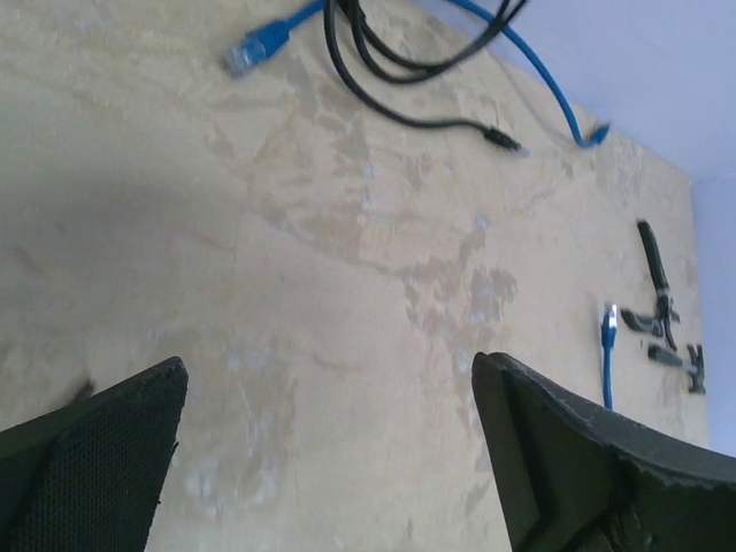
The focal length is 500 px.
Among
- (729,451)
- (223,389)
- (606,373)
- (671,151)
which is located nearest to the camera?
(223,389)

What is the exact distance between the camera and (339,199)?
27.1 centimetres

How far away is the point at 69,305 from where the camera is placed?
0.179 m

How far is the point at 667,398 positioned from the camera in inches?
23.53

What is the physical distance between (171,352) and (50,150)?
0.291 ft

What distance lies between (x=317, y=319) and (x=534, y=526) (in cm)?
16.0

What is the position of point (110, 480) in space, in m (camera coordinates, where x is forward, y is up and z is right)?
(0.101, -0.042, -0.053)

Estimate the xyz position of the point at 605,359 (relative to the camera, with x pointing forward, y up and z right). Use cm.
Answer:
(47.0, -8.0, 22.7)

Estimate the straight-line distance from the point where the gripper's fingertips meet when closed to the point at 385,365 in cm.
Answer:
14.0

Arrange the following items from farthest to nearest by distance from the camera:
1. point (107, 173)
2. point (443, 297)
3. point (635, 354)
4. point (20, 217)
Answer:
point (635, 354) → point (443, 297) → point (107, 173) → point (20, 217)

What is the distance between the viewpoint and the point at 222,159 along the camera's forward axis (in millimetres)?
225

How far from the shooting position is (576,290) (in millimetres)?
456

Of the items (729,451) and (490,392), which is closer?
(490,392)

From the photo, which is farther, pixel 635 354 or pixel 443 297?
pixel 635 354

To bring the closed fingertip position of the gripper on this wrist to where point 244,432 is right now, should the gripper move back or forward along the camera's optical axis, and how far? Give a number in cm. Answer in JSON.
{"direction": "forward", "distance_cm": 7.4}

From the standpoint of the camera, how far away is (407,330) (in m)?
0.299

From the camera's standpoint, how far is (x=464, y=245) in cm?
34.5

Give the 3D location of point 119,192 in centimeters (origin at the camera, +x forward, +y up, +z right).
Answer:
(19.4, 3.3, -9.9)

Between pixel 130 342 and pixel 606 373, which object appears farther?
pixel 606 373

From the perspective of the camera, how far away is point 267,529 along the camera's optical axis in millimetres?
225

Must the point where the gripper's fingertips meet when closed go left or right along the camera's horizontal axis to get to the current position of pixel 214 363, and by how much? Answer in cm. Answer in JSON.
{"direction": "left", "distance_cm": 5.8}

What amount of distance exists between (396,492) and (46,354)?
0.641 ft

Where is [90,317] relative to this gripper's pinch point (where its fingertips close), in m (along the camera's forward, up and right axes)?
(0.035, 0.010, -0.095)

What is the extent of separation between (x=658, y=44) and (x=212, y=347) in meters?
0.417

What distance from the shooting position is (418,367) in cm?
30.3

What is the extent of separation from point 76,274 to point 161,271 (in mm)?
31

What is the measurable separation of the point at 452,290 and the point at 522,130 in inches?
6.72
